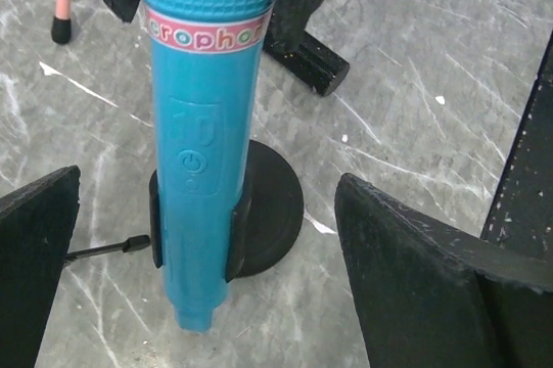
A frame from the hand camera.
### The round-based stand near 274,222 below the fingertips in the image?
yes

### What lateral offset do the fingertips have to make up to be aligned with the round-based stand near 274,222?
4.6 cm to the right

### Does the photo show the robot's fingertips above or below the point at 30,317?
above

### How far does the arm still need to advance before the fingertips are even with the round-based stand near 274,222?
8.6 cm

